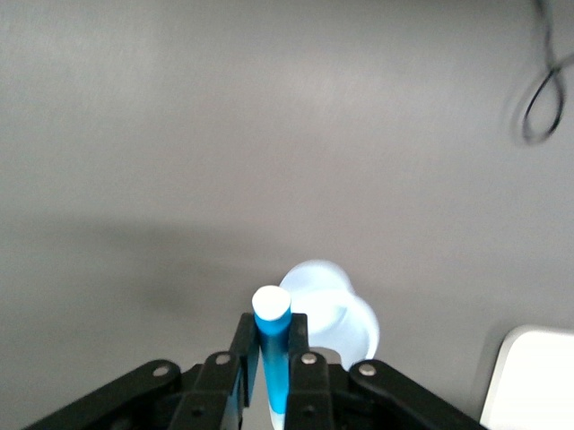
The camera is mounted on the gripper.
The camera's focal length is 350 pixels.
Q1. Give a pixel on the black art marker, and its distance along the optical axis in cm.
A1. not visible

